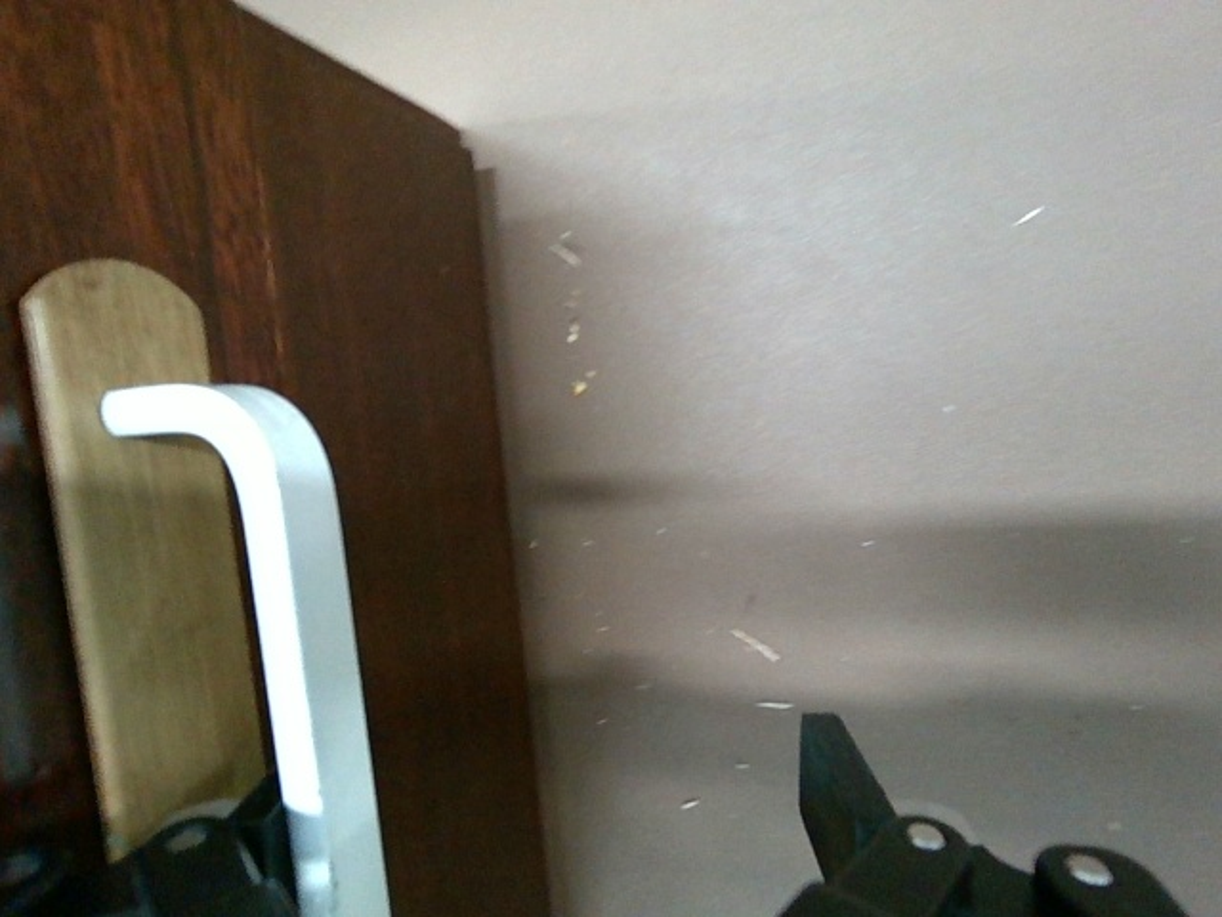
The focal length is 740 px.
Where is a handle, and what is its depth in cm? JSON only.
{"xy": [308, 633], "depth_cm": 11.5}
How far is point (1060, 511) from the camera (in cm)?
20.9
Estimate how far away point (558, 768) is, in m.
0.279
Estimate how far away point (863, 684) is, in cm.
23.5
